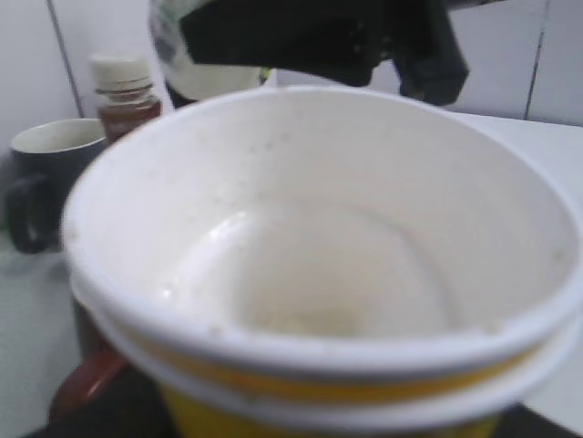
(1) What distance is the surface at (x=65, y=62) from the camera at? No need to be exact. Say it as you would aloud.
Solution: forty-two centimetres
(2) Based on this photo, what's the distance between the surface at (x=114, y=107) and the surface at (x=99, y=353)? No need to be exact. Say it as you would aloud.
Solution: thirteen centimetres
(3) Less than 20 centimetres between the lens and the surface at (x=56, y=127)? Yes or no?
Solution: no
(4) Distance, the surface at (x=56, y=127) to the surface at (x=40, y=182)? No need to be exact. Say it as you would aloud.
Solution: eight centimetres
